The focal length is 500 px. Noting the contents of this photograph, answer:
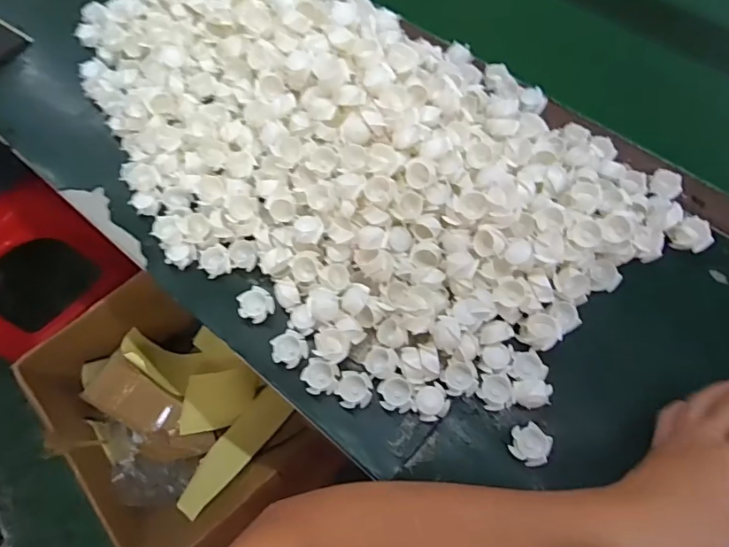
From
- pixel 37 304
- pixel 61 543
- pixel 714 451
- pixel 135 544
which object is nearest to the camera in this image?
pixel 714 451

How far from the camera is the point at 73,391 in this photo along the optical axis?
947 mm

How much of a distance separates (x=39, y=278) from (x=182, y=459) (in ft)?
2.810

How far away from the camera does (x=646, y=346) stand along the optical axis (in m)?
0.560

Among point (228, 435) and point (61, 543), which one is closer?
point (228, 435)

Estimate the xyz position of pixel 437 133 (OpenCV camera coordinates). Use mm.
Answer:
(70, -135, 482)

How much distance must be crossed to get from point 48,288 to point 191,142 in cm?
122.1

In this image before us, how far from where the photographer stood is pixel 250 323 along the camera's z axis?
48.2cm

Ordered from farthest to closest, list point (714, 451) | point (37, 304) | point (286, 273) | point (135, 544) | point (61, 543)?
point (37, 304)
point (61, 543)
point (135, 544)
point (286, 273)
point (714, 451)

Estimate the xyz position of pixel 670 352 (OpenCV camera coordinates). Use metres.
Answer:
(0.327, 0.085, 0.537)

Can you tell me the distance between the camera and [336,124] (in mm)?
482

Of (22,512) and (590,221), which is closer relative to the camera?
(590,221)

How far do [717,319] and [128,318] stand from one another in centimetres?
95.3

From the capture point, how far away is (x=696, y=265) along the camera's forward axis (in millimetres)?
489

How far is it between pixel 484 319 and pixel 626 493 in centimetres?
16.6

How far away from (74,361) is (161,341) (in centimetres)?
17.4

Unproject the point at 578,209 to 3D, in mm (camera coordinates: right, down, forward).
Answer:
(195, -59, 459)

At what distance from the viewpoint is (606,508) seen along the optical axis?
0.373m

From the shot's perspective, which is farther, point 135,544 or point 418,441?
point 135,544

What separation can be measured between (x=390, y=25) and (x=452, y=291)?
0.949ft

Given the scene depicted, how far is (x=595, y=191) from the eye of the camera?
1.502 ft

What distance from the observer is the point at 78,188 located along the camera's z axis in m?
0.566

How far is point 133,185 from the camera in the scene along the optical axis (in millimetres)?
542
